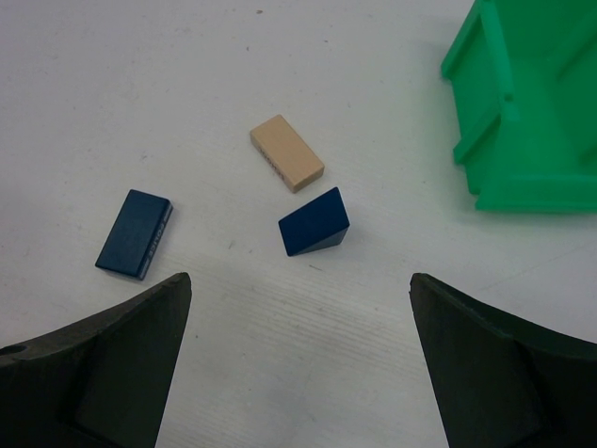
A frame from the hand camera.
**In this picture, how far from the camera is the spot at 140,357?**
About 0.103 meters

**What depth does the camera see the pale plank seen at 286,152 at?**
About 0.280 meters

**Say the depth of the dark blue wedge seen at 314,222.**
About 0.251 meters

**How far is the flat dark blue block seen at 136,234 from me, looking through this camera?**
About 0.252 meters

**Tell me the distance between the camera and the spot at 544,113.**
About 0.324 meters

